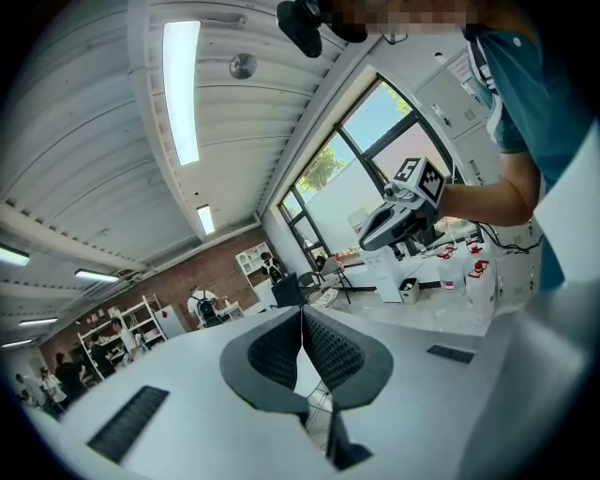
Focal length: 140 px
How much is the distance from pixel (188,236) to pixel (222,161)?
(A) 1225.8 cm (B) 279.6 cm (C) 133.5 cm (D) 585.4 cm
B
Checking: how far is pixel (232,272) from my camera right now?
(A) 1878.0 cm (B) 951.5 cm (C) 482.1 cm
C
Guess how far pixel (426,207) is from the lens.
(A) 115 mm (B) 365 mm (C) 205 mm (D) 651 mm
C
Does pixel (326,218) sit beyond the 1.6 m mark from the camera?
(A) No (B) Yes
B
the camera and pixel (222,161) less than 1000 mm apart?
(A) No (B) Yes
A
